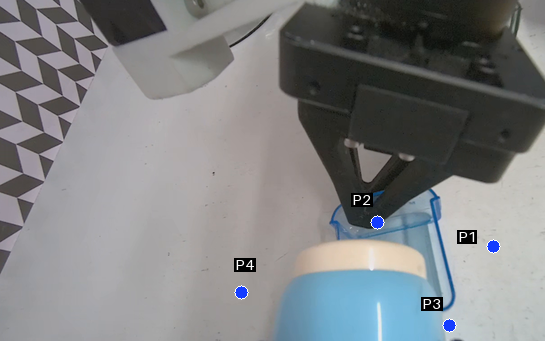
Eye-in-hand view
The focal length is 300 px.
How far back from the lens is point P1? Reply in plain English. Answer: The depth at point P1 is 5.2 in.
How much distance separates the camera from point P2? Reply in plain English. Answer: The picture puts point P2 at a depth of 5.4 in.
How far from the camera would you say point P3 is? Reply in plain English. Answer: The picture puts point P3 at a depth of 5.2 in.
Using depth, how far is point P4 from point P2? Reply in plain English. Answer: The Euclidean distance from point P4 to point P2 measures 4.2 in.
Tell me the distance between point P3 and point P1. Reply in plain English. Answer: The straight-line distance between point P3 and point P1 is 1.7 in.
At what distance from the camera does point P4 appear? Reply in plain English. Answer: The z-distance from the camera to point P4 is 7.9 in.
